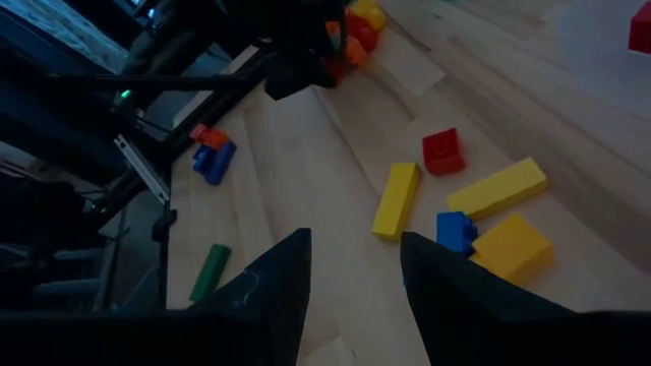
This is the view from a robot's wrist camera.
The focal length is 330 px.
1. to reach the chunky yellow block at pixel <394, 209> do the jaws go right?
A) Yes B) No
A
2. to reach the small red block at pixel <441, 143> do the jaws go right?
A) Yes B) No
A
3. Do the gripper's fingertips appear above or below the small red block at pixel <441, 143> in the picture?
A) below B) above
A
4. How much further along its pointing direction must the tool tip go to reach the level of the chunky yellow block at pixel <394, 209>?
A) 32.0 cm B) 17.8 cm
B
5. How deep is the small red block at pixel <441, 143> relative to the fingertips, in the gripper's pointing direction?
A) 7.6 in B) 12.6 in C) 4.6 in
A
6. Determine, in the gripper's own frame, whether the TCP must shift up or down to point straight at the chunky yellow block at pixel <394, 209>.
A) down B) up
A
